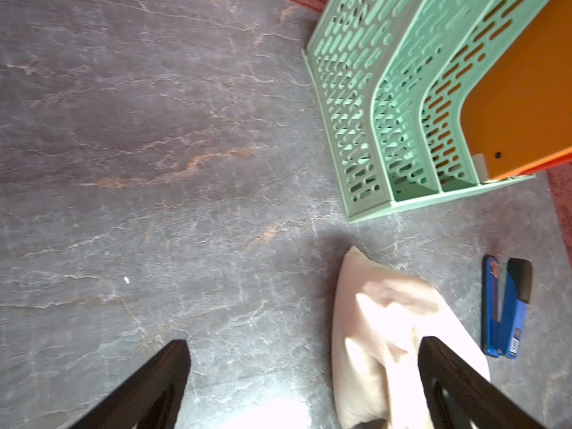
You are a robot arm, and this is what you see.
- Estimate the camera's range to the blue stapler at (503,331). (in millimetres) Roughly is fine. Don't use digits.
- three hundred seventy-six millimetres
- L/R offset to the blue stapler at (503,331) from the tips? (in millimetres) Roughly is fine. Don't use digits.
- three hundred twelve millimetres right
